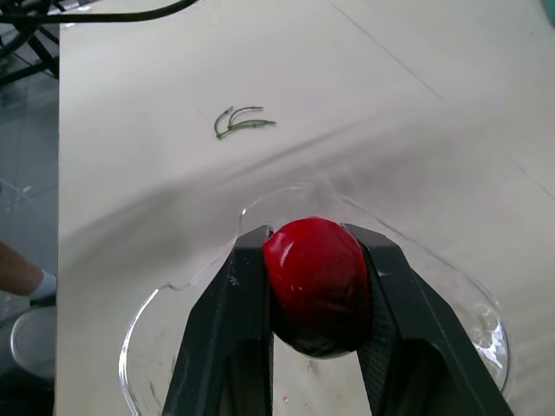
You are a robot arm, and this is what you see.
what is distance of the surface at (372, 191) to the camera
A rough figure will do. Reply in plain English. In camera coordinates, the surface at (372, 191) has a depth of 10 inches.
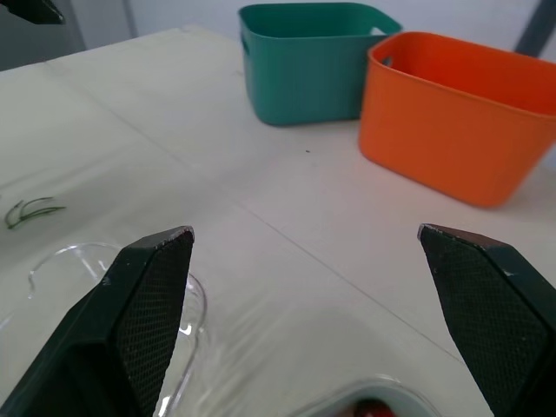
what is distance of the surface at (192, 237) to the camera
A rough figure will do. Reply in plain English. In camera coordinates, the surface at (192, 237) has a depth of 4 inches.
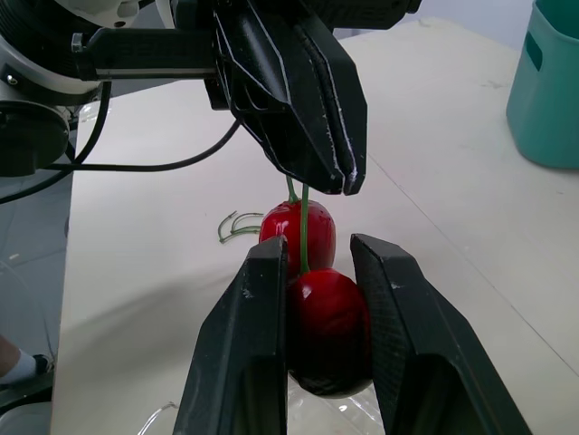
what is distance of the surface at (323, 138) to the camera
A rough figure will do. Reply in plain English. In camera coordinates, the surface at (323, 138) has a depth of 3 inches.
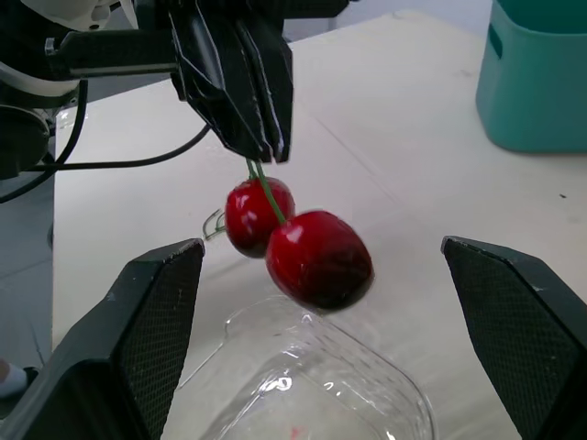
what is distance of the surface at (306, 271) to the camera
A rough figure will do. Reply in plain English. In camera coordinates, the surface at (306, 271) has a depth of 3 inches.
